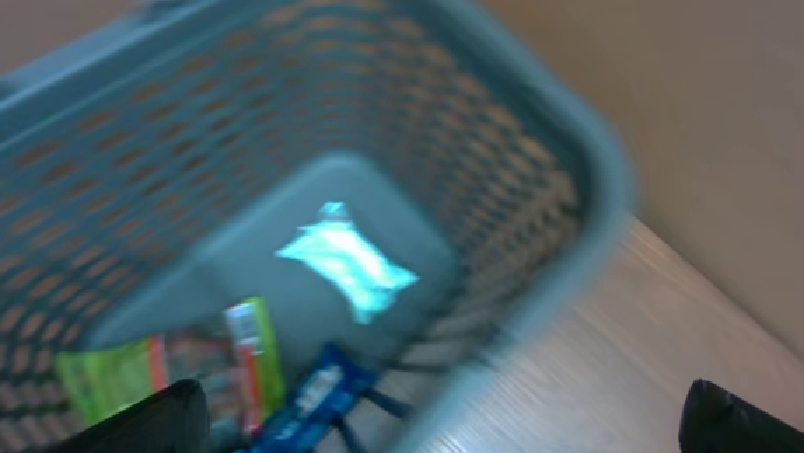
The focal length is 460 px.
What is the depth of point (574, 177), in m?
0.31
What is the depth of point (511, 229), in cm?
39.9
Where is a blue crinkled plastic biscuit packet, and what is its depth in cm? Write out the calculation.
Location: (331, 246)
Edges: (307, 226), (387, 306)
Apparent size = sqrt((387 - 307)^2 + (306 - 226)^2) = 113 px
Real size: about 12.5 cm
Depth = focal length * real size / apparent size = 460 * 12.5 / 113 = 50.9 cm
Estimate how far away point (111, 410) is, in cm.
39.7
